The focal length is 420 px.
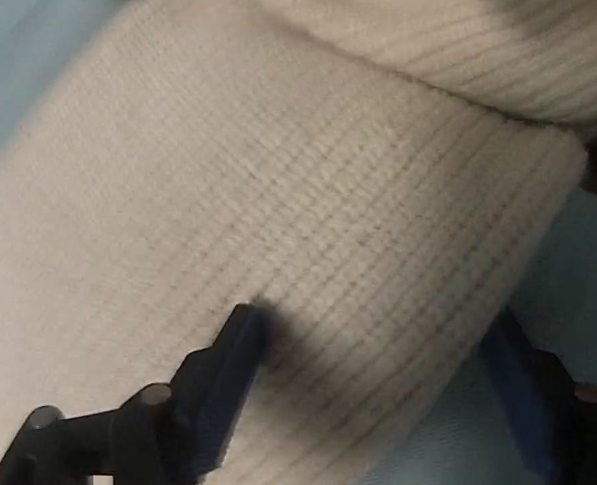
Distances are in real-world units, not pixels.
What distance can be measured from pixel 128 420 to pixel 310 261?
2.16 inches

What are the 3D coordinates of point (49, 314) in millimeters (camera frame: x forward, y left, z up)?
(127, 90, -27)

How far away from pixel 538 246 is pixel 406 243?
33 mm

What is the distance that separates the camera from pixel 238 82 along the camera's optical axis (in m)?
0.115

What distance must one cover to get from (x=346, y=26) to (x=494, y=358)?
94 mm

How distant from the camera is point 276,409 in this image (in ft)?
0.315

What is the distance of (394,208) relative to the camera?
0.094 metres

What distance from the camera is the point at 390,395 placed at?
9.0cm

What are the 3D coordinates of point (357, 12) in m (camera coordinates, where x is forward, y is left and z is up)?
(0.099, -0.014, 0.062)

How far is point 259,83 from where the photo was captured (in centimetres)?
11.2

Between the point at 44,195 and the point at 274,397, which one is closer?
the point at 274,397

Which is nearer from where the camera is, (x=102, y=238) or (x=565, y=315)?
(x=565, y=315)

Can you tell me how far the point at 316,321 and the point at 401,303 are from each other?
20 millimetres

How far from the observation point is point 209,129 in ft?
0.377

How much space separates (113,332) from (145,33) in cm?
10.2

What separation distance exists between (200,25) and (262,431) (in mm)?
124

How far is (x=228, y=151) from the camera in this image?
11.1 centimetres

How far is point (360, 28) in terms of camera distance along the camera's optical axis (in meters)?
0.100

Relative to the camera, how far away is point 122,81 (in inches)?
5.16

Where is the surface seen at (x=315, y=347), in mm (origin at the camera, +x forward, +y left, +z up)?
(95, -3, -25)
